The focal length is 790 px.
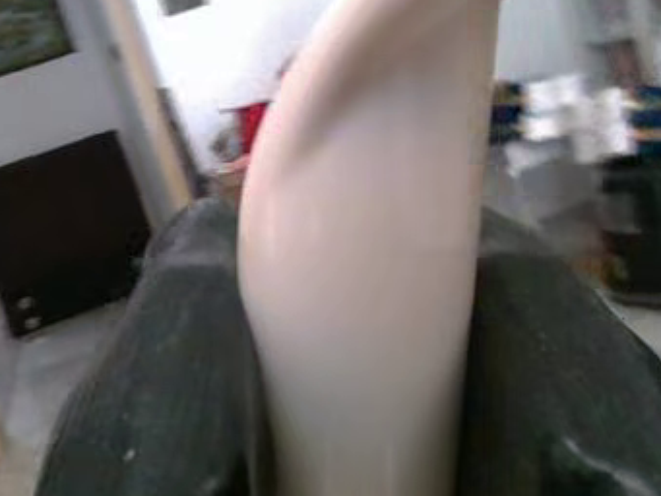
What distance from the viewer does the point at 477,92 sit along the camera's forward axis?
6.3cm

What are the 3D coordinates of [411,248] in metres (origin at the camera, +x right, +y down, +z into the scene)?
(0.006, 0.000, 0.064)

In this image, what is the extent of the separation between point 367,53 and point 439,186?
0.040 feet

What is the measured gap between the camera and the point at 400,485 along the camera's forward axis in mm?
75

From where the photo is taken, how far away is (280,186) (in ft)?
0.21

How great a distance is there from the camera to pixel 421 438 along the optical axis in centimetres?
7.2

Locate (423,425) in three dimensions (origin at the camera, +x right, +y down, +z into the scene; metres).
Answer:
(0.008, 0.015, 0.071)

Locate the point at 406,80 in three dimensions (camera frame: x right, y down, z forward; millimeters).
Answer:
(6, -13, 59)

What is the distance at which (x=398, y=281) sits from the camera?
2.53 inches

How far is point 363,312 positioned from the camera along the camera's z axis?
0.07 metres

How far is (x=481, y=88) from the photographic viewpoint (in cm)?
6.3

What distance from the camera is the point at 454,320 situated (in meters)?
0.07

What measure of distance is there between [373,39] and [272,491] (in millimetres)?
43

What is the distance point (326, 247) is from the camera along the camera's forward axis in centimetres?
6.3
